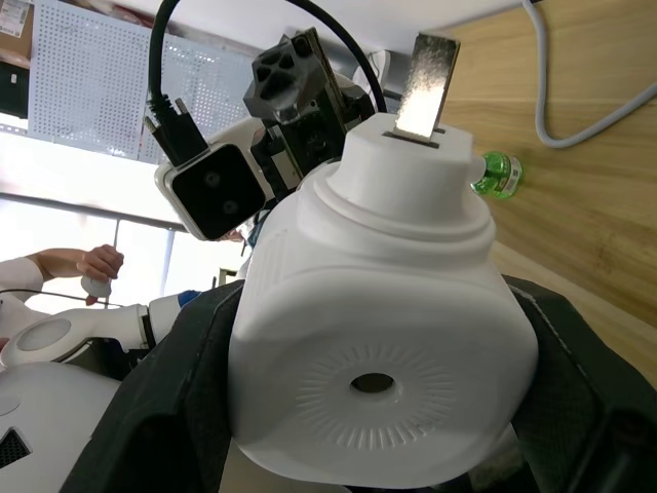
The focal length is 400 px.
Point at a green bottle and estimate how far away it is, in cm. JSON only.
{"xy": [500, 182], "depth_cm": 39.9}
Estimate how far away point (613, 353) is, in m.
0.064
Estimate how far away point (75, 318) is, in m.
0.367
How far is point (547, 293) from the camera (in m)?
0.082
